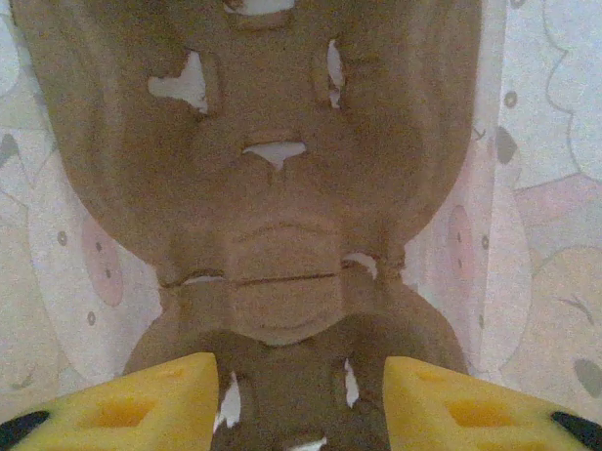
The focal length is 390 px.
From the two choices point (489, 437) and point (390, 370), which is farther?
point (390, 370)

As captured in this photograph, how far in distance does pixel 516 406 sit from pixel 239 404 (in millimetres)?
66

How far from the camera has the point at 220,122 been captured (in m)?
0.099

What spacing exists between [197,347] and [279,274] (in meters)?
0.027

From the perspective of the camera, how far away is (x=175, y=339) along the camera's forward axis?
9.5 centimetres

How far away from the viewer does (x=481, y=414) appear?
7.1 centimetres

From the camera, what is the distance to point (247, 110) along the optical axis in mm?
100

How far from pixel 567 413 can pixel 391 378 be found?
32 millimetres

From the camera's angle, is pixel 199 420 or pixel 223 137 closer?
pixel 199 420

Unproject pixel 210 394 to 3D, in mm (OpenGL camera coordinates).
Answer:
(-21, -39, -87)

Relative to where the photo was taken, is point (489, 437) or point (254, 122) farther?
point (254, 122)

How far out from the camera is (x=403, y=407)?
0.254 ft

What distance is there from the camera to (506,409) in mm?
67

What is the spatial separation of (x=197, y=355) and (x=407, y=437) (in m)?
0.048

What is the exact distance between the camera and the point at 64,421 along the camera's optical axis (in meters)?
0.061

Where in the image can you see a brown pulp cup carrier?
[270,183]

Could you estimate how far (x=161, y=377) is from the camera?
0.253 ft

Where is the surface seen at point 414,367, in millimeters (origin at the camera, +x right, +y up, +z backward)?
(24, -30, -82)
